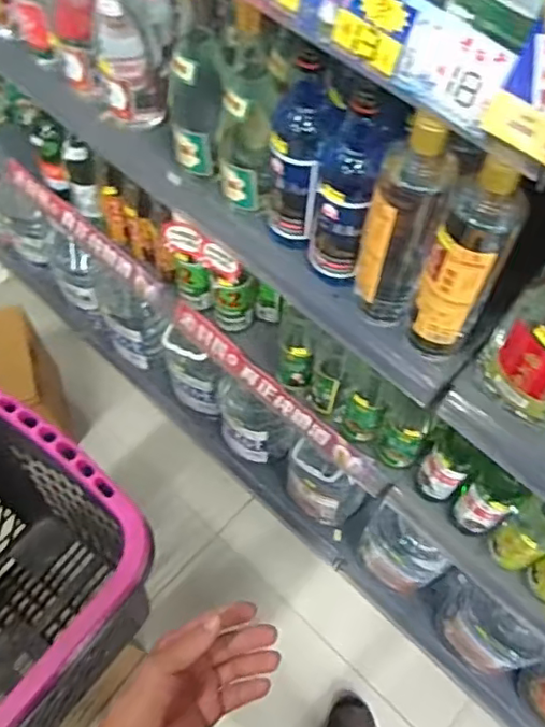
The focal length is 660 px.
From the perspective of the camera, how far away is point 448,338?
648 millimetres

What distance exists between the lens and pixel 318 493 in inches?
47.89

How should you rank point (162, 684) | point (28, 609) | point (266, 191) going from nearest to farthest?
point (162, 684), point (266, 191), point (28, 609)

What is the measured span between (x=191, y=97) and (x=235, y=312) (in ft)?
1.250

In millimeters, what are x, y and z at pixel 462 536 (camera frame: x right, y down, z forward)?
(280, 254, 955)

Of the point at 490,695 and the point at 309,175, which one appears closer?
the point at 309,175

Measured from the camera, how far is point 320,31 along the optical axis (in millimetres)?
468

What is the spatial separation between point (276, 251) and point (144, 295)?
43.6 centimetres

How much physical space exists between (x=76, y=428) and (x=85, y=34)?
1140mm

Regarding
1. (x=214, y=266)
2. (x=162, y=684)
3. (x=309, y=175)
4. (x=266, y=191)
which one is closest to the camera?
(x=162, y=684)

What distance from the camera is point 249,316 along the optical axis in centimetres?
109.6

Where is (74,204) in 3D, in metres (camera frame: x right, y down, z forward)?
(-0.344, -0.276, 1.162)

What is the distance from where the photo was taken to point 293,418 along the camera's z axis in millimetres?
1042

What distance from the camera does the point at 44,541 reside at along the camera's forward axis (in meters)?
1.135

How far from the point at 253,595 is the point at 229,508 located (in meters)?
0.196

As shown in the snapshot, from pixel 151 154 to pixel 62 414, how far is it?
0.888m

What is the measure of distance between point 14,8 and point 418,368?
67.4cm

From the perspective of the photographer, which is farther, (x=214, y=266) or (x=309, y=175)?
(x=214, y=266)

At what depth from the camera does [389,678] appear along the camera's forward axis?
1.333 m

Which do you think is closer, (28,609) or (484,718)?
(28,609)

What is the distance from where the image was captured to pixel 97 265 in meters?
1.301

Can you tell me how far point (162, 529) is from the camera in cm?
143.6

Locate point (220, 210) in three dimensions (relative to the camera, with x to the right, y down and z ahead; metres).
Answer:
(-0.065, -0.192, 0.832)
